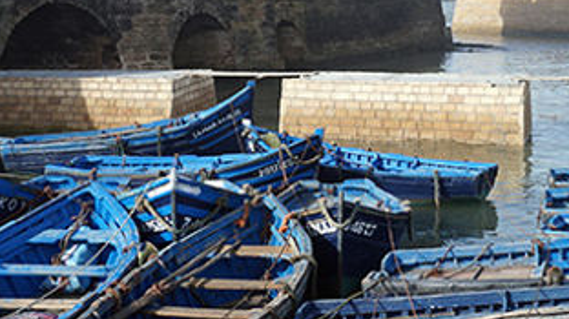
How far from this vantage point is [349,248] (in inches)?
443

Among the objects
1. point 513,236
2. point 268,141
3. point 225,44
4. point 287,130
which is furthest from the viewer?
point 225,44

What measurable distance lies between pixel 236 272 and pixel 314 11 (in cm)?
2269

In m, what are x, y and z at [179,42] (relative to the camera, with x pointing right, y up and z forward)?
(-3.01, 3.39, 31.41)

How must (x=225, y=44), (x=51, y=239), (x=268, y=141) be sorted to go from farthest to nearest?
(x=225, y=44) > (x=268, y=141) > (x=51, y=239)

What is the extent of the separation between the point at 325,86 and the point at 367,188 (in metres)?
7.59

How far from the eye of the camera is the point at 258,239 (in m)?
11.4

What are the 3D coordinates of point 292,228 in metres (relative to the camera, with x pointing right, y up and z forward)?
(0.09, -0.70, 10.86)

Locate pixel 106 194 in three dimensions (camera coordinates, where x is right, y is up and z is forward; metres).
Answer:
(-1.88, -0.36, 11.66)

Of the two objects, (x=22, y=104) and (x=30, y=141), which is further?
(x=22, y=104)

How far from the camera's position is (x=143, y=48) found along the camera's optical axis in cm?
2686

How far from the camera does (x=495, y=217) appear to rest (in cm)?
1498

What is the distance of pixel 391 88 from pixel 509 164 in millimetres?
2947

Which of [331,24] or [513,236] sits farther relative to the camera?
[331,24]

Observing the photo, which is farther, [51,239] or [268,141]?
[268,141]

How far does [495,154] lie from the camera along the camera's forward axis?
18.7m

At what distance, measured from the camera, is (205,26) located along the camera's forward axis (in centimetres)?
3099

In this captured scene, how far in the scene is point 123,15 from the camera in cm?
2618

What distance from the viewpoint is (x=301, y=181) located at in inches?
532

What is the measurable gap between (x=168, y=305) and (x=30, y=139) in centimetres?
760

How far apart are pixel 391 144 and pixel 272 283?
10619 mm

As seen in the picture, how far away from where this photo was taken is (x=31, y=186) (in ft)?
43.6

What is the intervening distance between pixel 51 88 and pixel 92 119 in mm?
1111
